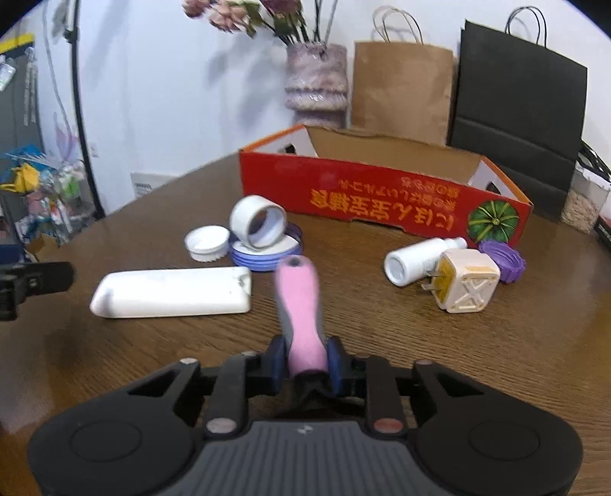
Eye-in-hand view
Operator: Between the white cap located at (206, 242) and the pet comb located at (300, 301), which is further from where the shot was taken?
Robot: the white cap
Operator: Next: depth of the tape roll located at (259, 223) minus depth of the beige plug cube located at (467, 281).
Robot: 6.3 cm
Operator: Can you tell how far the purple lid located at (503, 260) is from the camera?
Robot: 22.9 cm
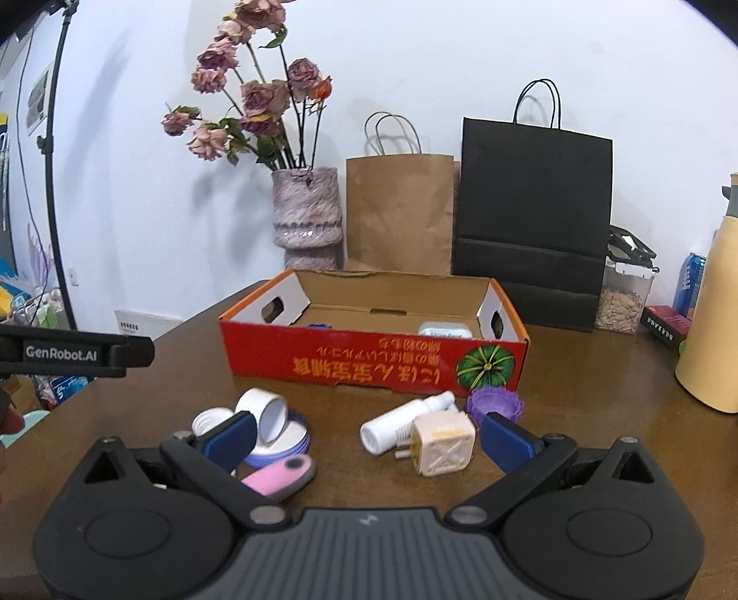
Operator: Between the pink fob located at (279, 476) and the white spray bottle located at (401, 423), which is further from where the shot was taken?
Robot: the white spray bottle
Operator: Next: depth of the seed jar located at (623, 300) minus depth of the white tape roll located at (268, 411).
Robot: 20.7 cm
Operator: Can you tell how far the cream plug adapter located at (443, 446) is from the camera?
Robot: 24.3 cm
